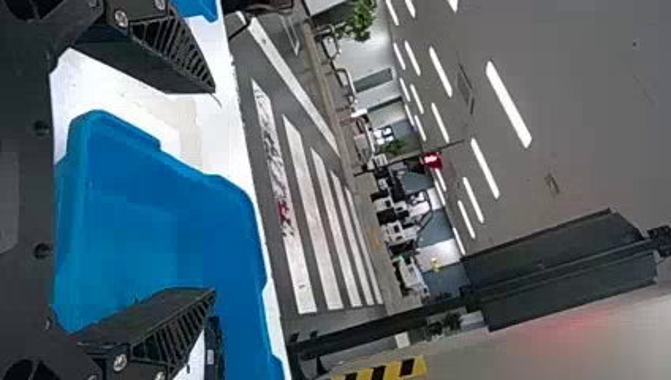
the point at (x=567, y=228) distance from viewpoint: 155.1 centimeters.
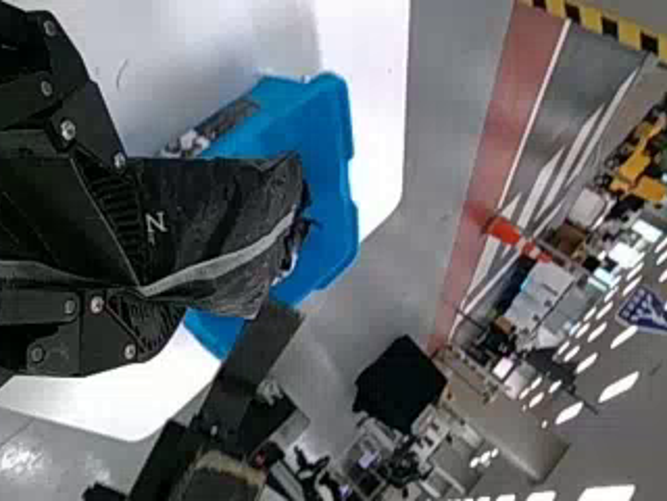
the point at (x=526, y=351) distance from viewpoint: 814.8 centimeters.
